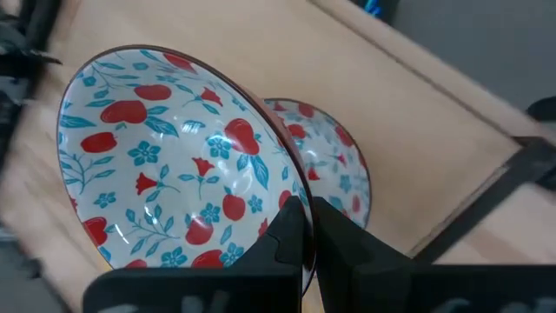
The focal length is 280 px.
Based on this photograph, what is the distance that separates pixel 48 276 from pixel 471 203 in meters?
0.780

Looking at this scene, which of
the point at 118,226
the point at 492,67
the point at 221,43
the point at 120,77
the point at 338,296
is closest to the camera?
the point at 338,296

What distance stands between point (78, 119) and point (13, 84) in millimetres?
596

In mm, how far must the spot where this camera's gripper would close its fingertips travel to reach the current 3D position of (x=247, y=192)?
45

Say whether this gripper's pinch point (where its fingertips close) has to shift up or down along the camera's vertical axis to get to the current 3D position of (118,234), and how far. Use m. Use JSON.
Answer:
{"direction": "down", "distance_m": 0.020}

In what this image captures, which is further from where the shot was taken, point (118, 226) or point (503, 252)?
point (503, 252)

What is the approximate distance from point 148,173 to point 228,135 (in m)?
0.049

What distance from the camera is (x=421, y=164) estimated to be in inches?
8.03

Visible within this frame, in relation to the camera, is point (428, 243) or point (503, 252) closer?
point (428, 243)

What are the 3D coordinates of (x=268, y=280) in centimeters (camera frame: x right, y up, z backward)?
(-0.1, -1.6, -3.6)

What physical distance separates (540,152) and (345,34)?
0.144 meters

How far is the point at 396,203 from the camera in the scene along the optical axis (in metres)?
0.212

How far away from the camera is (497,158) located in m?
0.187

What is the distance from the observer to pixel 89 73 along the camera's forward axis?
0.115m

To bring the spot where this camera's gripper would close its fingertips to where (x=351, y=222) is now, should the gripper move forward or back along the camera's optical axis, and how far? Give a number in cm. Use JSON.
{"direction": "back", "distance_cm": 2.8}

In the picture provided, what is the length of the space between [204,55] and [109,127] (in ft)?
0.474

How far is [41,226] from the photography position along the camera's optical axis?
0.594 meters

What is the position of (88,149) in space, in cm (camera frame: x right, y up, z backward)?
(-9.5, 0.4, -13.9)

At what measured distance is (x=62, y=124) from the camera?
0.418ft

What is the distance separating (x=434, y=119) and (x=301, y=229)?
0.165m

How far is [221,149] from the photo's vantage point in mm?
146

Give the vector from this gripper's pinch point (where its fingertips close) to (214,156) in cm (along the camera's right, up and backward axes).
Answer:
(-4.5, 1.9, -3.9)

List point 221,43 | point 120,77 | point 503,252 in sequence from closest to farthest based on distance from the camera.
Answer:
point 120,77 → point 221,43 → point 503,252

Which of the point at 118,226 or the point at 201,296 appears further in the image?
the point at 118,226

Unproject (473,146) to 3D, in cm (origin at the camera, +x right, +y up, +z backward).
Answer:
(13.2, 0.8, -19.2)

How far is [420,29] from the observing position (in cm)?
91.0

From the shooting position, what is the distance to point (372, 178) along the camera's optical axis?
217 millimetres
